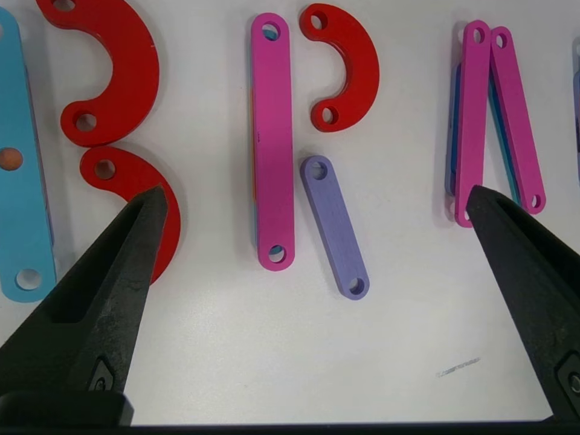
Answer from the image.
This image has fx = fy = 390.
Operator: Camera-to-pink strip at <272, 138> range (cm)? A rough figure will do.
Robot: around 20 cm
Operator: Need depth of point <72, 330> from the camera. Answer in cm. A rough figure will do.
Robot: around 7 cm
Operator: The purple strip at <334, 226> — depth (cm)? A rough figure will do.
Robot: around 22 cm
Operator: the depth at the blue strip at <6, 151> (cm)? A rough figure will do.
Robot: around 16 cm
Operator: Would you say point <431, 211> lies more than 11 cm from where the camera is? Return a boolean.
Robot: true
Operator: Tell me the distance between the camera and point <469, 384>. Answer in cm. A rough figure will do.
Robot: around 28 cm
Operator: For this image, determine the depth of point <325, 159>. Answer in cm. A rough figure will do.
Robot: around 22 cm
Operator: What is the distance between the camera and point <470, 335> (cm)? A rough figure will do.
Robot: around 27 cm
